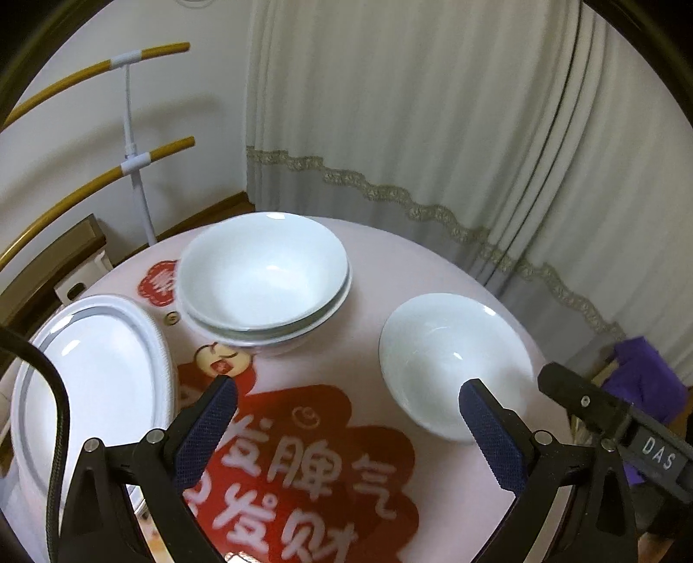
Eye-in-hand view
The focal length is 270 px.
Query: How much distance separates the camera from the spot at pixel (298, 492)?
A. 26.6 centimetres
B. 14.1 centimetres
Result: B
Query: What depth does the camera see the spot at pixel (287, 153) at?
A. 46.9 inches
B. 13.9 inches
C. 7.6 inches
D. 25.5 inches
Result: A
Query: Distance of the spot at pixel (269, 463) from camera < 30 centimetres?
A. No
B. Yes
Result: B
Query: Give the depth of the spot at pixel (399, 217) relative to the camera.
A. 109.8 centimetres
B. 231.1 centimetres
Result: A
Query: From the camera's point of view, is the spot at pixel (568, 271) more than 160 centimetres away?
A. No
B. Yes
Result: A
